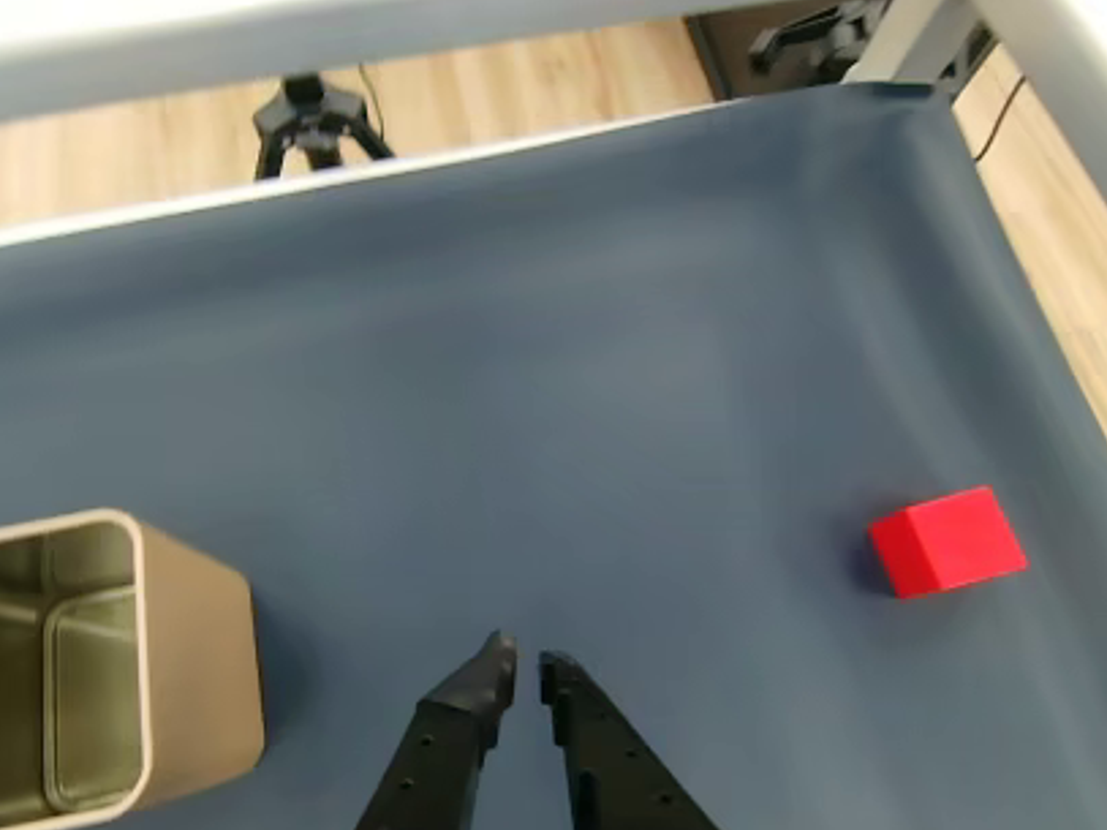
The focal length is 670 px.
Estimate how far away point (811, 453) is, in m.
0.249
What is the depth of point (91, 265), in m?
0.258
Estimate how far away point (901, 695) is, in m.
0.223
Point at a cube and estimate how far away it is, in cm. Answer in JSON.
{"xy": [945, 542], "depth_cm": 21.7}
